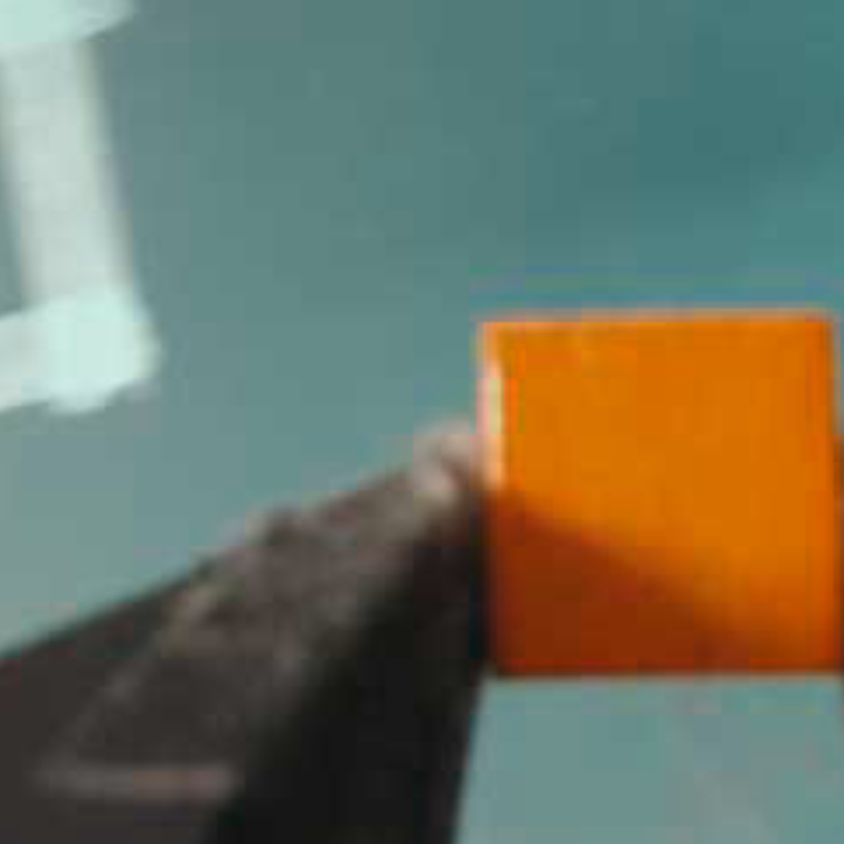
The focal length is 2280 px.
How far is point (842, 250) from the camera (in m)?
0.297
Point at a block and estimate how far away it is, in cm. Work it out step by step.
Position in the image: (663, 488)
Edge pixels: (659, 313), (666, 673)
Size in the image = sqrt((666 - 659)^2 + (673 - 313)^2) = 360 px
Real size: about 2.4 cm
Depth = focal length * real size / size in the image = 2280 * 2.4 / 360 = 15.2 cm
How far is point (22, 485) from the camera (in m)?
0.293
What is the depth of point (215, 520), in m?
0.293
